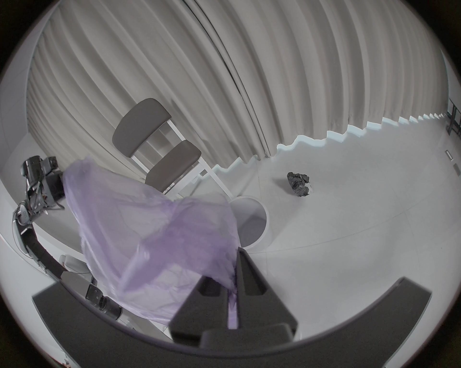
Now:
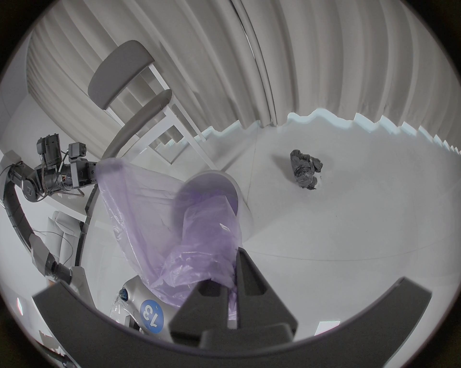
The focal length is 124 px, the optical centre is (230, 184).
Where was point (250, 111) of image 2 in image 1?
[248, 149]
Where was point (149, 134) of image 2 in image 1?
[187, 177]
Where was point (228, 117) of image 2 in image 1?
[231, 156]
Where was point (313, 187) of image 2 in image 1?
[307, 194]
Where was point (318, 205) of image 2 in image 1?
[314, 205]
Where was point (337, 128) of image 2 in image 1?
[315, 147]
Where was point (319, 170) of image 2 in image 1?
[307, 181]
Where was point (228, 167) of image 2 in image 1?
[242, 193]
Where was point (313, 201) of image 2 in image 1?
[310, 203]
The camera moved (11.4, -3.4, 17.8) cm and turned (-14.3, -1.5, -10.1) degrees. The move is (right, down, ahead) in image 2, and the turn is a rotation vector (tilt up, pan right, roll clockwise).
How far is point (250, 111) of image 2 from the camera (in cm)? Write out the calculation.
Same point in image 1: (248, 149)
Lens distortion: too large to triangulate
Depth by eye ≈ 67.4 cm
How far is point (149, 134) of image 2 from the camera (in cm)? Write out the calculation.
Same point in image 1: (187, 177)
Lens distortion: too large to triangulate
Depth by eye ≈ 37.2 cm
